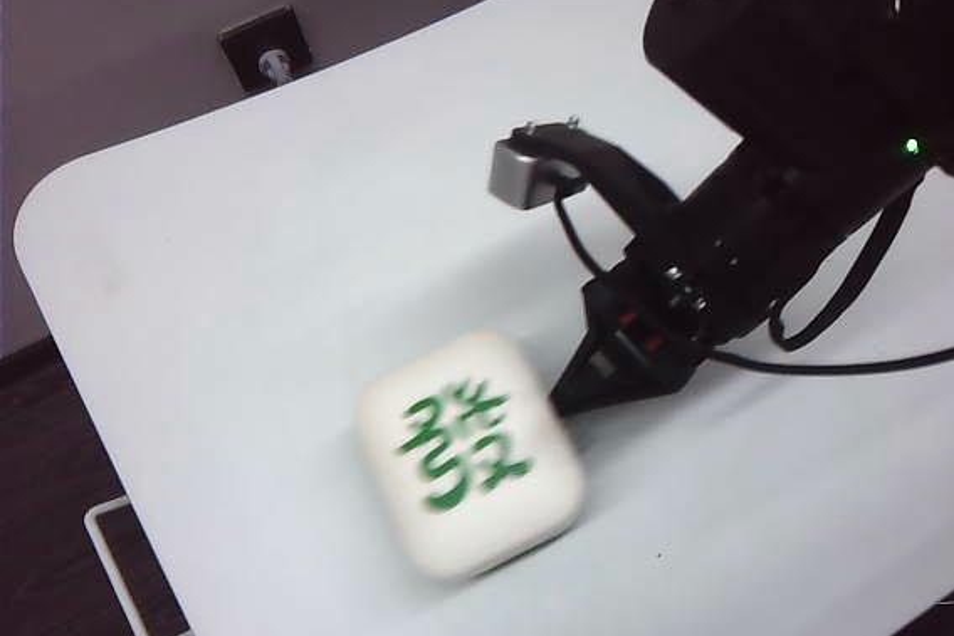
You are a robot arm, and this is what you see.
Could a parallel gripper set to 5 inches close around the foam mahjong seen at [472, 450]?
Yes
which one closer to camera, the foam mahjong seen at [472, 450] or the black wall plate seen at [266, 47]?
The closer one is the foam mahjong.
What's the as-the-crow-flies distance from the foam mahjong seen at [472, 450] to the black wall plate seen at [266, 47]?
About 27.8 inches apart.
